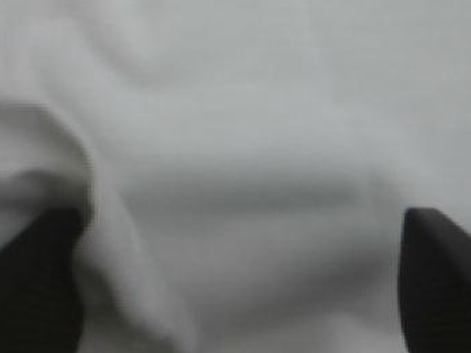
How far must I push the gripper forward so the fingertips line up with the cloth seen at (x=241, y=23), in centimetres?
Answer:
2.9 cm in the pointing direction.
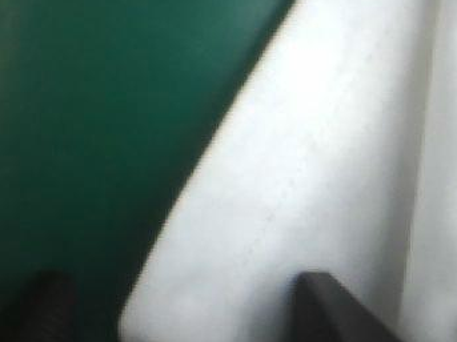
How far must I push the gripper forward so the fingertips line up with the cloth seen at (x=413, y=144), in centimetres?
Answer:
0.9 cm in the pointing direction.
